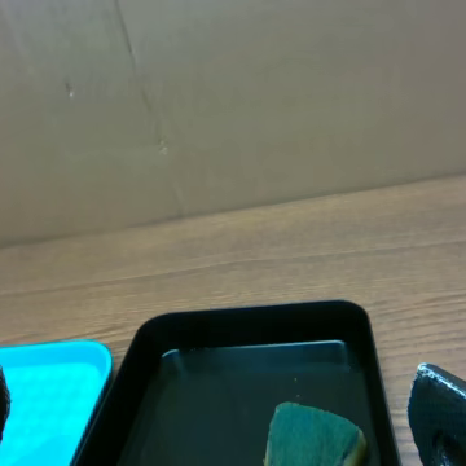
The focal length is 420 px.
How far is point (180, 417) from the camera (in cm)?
31.4
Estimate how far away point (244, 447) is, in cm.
28.1
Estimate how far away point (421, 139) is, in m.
0.551
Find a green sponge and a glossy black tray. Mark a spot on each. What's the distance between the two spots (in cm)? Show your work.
Green sponge: at (315, 439), depth ≈ 24.4 cm
Glossy black tray: at (216, 363), depth ≈ 35.6 cm
Gap in the image plane ≈ 5.5 cm
Depth gap = 35.6 − 24.4 = 11.2 cm
Distance = √(gap in the image plane² + depth gap²) = √(5.5² + 11.2²) = 12.5 cm
